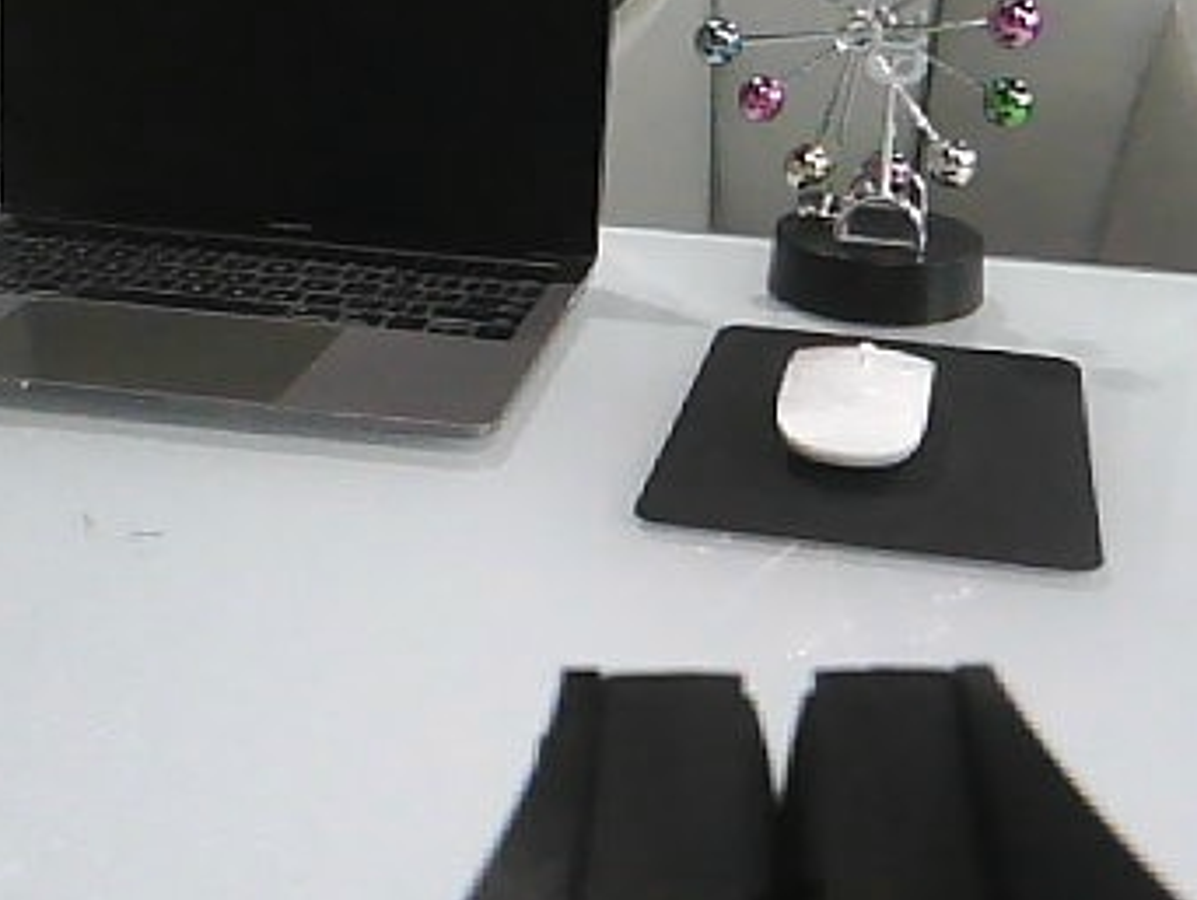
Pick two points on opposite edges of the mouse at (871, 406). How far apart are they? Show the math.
Physical span ≈ 5.7 cm
Edges: (778, 406), (929, 406)
Span in pixels = 929 - 778 = 151 px
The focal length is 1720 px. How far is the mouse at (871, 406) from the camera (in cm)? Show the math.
Distance from the camera = focal length · physical span / span in pixels = 1720 · 5.7 / 151 = 64.9 cm
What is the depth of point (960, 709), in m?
0.111
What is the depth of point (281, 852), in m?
0.425
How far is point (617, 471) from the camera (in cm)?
63.9
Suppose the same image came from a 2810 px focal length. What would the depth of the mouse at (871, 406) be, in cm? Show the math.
Distance from the camera = focal length · physical span / span in pixels = 2810 · 5.7 / 151 = 106.1 cm
